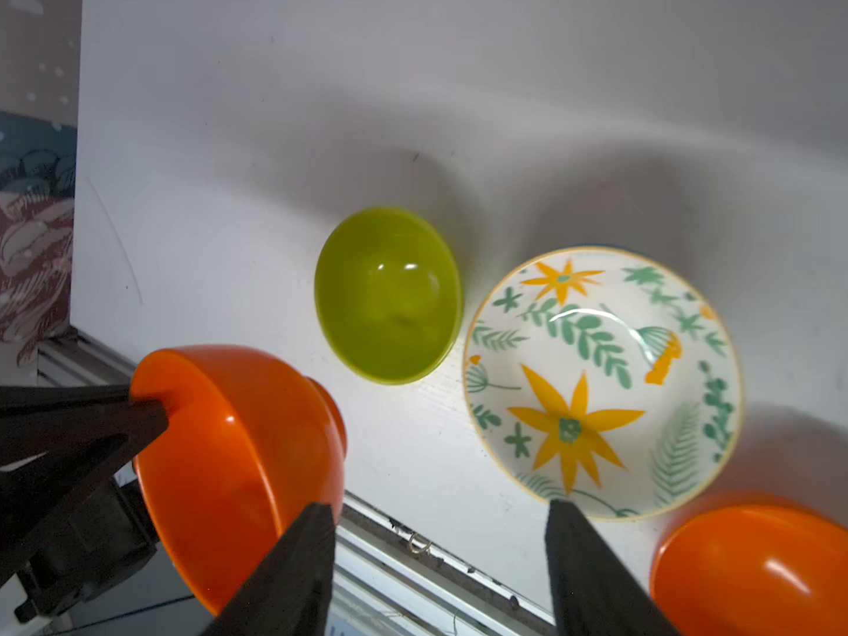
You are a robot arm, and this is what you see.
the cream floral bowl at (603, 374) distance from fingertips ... 160 mm
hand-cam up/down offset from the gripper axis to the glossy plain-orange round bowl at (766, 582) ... down 155 mm
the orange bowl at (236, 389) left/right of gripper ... left
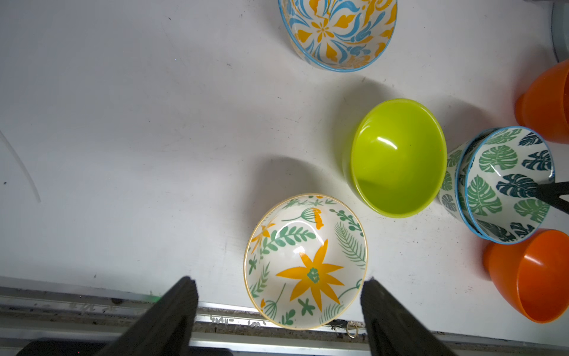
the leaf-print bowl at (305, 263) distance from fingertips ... 144 mm
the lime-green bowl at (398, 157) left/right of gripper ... right
